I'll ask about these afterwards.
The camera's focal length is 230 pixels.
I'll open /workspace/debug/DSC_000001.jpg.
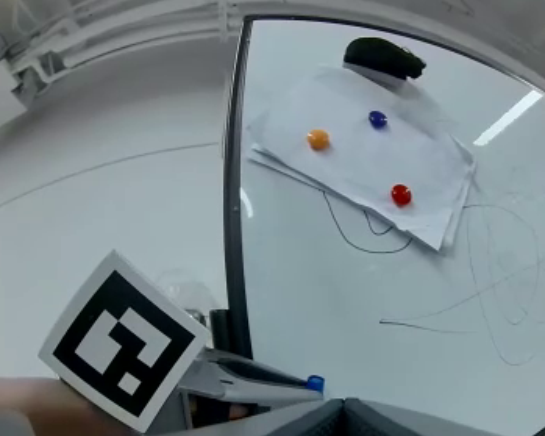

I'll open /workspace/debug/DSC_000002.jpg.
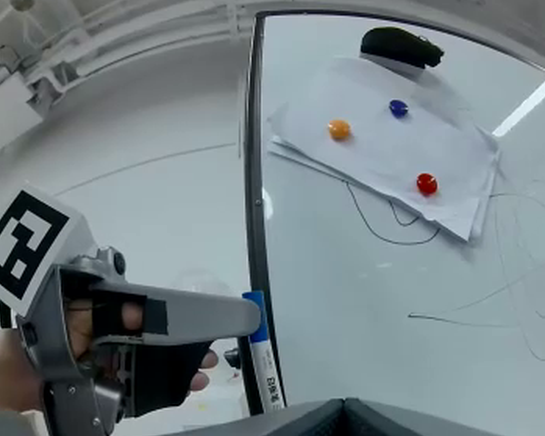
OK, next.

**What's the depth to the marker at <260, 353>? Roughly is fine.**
15 centimeters.

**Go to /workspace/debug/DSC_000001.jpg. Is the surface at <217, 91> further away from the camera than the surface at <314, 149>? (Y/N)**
Y.

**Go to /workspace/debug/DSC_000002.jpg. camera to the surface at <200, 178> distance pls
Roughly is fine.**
149 centimeters.

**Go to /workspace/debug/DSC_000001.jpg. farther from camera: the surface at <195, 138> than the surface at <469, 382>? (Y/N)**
Y.

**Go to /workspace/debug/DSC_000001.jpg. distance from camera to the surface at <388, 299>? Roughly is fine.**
24 centimeters.

